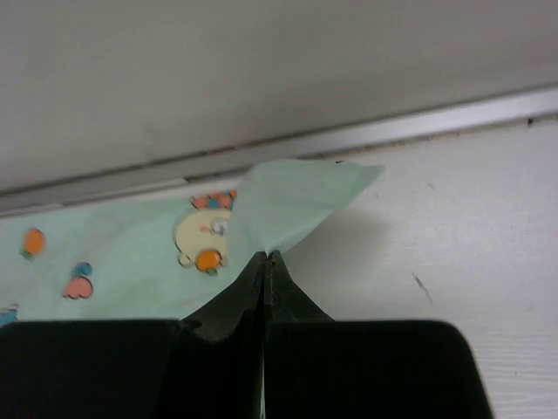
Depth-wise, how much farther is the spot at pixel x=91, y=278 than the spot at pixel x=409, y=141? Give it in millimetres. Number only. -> 76
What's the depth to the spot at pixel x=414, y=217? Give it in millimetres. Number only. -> 291
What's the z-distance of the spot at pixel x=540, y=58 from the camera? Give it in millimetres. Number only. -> 250
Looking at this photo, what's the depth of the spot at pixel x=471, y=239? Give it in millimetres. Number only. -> 274
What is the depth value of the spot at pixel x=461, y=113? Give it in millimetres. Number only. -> 299
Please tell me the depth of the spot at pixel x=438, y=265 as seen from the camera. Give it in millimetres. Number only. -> 278
